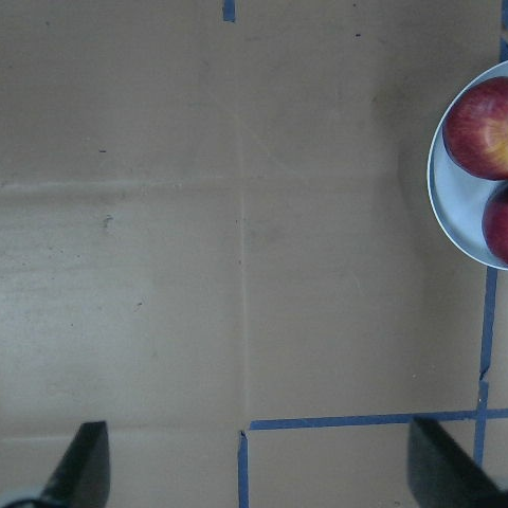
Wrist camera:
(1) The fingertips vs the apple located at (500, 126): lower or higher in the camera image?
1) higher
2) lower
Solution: 2
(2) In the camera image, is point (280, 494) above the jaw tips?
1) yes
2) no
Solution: 2
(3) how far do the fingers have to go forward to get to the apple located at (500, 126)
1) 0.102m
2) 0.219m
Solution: 2
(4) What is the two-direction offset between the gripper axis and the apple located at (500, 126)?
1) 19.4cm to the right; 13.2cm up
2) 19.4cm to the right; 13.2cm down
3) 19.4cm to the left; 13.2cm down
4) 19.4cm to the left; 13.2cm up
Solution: 1
